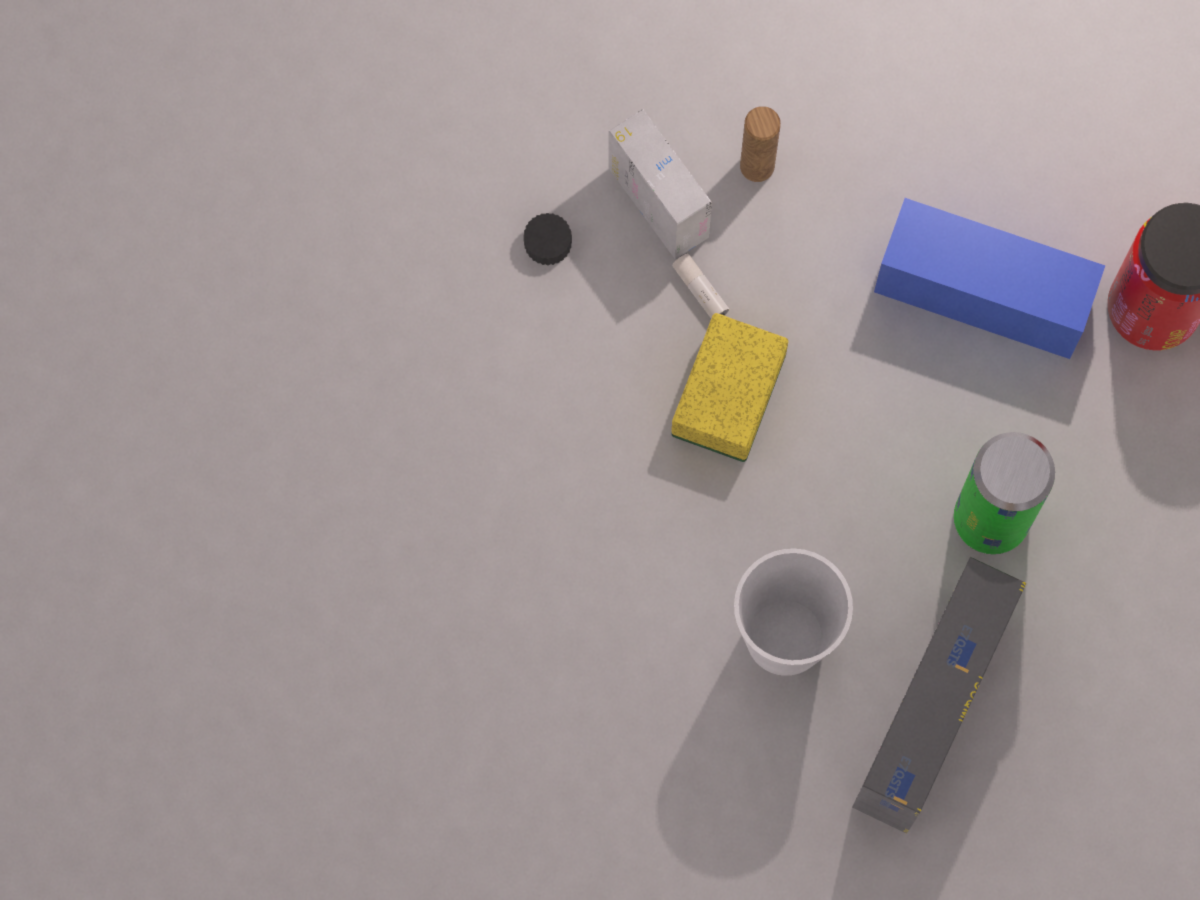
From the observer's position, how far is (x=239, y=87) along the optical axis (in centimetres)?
223.0

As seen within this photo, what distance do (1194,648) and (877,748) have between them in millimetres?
228

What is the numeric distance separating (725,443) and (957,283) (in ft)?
0.63

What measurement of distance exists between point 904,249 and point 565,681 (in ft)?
1.23

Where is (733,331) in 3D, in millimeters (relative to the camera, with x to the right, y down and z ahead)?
(92, -82, 2144)

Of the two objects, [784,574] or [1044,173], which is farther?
[1044,173]

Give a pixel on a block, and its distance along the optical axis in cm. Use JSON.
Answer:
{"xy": [988, 278], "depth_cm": 212.2}

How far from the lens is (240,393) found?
2.17 meters

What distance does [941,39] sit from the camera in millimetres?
2236

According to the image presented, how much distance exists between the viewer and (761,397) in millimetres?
2131

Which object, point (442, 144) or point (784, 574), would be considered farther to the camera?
point (442, 144)

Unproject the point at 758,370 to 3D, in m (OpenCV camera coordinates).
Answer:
(0.109, -0.055, 2.136)

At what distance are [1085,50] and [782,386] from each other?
334 millimetres

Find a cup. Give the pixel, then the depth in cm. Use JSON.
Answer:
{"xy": [792, 610], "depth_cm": 212.5}

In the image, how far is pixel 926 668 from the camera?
2021mm

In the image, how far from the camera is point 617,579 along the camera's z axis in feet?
7.00

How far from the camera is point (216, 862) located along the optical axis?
2087 millimetres

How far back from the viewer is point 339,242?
219.9cm
